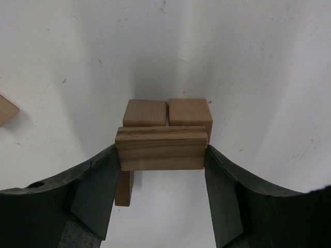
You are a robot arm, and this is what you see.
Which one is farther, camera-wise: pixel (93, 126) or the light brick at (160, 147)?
pixel (93, 126)
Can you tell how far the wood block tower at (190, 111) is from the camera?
5.7 in
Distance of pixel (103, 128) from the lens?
7.0 in
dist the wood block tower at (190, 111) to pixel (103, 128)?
3.1 in
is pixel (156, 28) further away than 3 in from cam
yes
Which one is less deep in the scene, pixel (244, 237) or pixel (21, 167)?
pixel (244, 237)
